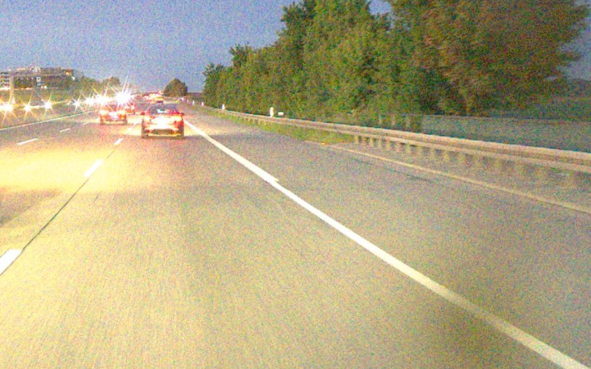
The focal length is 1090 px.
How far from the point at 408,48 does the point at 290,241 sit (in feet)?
106

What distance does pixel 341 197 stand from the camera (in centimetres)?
1822

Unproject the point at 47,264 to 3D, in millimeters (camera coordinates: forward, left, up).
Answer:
(10321, 2364, -737)

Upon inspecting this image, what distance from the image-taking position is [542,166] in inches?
806

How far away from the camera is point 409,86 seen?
44713mm

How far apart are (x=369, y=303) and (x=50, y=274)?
9.68 ft

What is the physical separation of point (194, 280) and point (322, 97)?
5090 centimetres

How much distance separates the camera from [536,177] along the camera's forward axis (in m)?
20.9

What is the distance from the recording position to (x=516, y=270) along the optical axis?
1049cm

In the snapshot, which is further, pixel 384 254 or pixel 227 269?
pixel 384 254

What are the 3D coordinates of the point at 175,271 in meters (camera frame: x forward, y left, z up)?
(9.99, 1.10, -0.76)

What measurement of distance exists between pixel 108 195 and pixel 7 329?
1083 centimetres

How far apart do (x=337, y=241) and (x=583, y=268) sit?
285 cm

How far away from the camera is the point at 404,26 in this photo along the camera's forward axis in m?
47.4

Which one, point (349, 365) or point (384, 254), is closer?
point (349, 365)

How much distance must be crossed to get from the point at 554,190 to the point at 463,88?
68.6 ft

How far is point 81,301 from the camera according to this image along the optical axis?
828cm

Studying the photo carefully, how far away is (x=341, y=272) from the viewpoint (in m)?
10.3

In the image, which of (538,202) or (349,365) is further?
(538,202)

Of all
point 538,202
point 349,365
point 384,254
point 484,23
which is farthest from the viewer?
point 484,23

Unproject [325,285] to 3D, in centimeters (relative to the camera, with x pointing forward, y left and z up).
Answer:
(938, -25, -81)

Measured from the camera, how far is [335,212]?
15699mm

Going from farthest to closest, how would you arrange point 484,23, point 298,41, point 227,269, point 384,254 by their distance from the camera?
1. point 298,41
2. point 484,23
3. point 384,254
4. point 227,269
